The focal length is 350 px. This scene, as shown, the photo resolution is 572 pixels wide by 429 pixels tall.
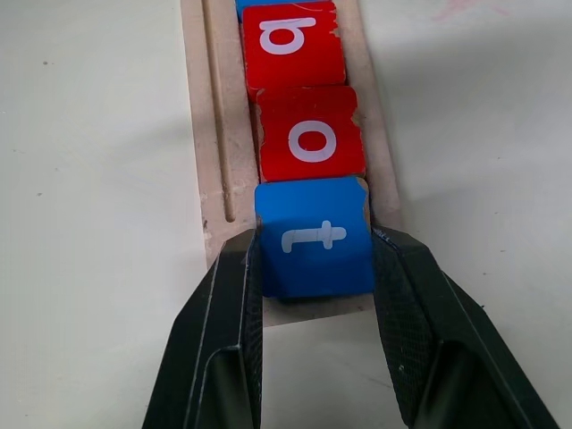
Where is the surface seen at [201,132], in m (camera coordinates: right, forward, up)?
(-0.028, 0.123, 0.029)

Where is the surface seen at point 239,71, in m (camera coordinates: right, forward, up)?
(-0.015, 0.124, 0.050)

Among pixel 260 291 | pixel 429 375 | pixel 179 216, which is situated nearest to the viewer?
pixel 429 375

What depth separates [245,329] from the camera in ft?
0.205

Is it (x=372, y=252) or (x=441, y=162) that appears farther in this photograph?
(x=441, y=162)

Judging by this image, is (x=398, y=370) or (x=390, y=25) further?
(x=390, y=25)

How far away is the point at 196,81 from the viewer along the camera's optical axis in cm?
12.7

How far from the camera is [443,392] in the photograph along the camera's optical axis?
0.062 m

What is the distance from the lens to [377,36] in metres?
0.145

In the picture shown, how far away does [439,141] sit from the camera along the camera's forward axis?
13.6cm

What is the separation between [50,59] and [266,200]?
0.119 meters

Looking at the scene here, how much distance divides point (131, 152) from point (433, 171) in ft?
0.381

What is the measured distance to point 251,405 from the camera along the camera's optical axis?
0.069 meters

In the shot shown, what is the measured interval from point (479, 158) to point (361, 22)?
0.241 feet

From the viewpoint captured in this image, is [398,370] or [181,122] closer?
[398,370]

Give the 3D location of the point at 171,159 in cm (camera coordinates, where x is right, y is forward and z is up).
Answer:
(-4.3, 13.7, 2.1)

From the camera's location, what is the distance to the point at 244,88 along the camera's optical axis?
0.405ft

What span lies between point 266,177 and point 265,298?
0.038 m

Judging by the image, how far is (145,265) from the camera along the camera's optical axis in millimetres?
128

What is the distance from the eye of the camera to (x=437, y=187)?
13.2cm

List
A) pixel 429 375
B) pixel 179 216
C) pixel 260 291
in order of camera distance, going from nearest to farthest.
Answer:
pixel 429 375
pixel 260 291
pixel 179 216

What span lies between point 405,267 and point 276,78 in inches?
3.08
